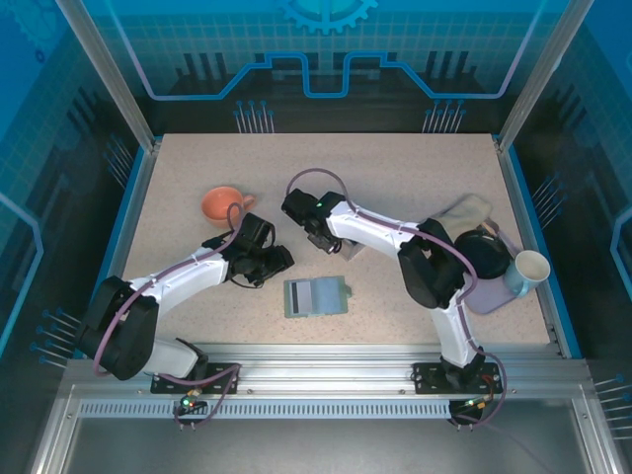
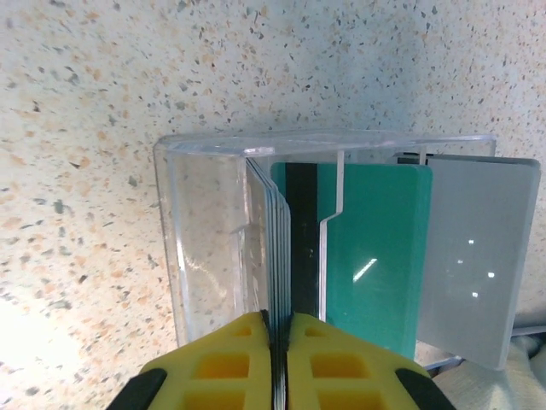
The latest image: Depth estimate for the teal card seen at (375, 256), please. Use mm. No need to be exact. 115 mm
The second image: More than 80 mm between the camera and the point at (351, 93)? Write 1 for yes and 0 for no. 1
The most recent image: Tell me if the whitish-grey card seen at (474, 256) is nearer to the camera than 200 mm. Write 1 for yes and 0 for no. 1
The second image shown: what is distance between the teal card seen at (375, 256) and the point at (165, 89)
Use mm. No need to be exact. 99 mm
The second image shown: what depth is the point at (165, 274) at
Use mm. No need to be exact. 144 mm
